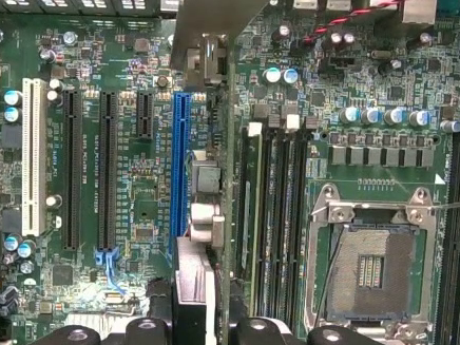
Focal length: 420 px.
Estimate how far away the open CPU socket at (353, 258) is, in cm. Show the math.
Actual span ≈ 7.5 cm
Edges: (310, 256), (433, 263)
Apparent span = √((433 − 310)² + (263 − 256)²) = 123 px
Distance from the camera = focal length × actual span ÷ apparent span = 420 × 7.5 ÷ 123 = 25.6 cm
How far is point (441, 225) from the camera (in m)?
0.24
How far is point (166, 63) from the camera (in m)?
0.23
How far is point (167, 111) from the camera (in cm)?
23.6
